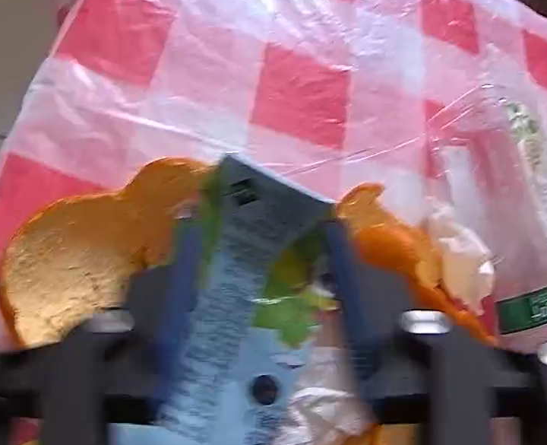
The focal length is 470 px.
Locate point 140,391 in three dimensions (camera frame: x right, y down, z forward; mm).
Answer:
(-23, 31, 77)

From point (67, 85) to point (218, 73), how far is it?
0.081 metres

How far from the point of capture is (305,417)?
16.9 cm

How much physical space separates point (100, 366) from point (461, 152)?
0.258 m

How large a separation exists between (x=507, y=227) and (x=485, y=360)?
160mm

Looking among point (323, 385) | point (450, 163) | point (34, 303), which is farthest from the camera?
point (450, 163)

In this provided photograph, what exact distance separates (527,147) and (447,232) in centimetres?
6.0

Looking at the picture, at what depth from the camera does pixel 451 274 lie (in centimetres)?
21.3

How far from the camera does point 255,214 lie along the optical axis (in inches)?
5.85

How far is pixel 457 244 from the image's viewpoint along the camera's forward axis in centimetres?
21.9

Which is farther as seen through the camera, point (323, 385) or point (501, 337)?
point (501, 337)

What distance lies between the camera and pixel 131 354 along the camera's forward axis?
3.31 inches

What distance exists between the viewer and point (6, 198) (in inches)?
7.28

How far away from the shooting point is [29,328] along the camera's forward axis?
0.148m

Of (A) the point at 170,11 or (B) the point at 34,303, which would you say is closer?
(B) the point at 34,303

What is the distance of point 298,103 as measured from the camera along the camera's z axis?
250mm

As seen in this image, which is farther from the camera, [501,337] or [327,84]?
[327,84]

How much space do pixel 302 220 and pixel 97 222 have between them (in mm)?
89

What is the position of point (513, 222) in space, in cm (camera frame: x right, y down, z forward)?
(11.7, 0.5, 20.9)

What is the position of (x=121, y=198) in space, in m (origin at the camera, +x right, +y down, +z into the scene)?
(-0.062, -0.008, 0.187)

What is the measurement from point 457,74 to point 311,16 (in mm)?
114

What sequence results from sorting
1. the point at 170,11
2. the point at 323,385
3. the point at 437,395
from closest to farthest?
the point at 437,395 < the point at 323,385 < the point at 170,11

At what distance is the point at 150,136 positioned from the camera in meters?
0.217
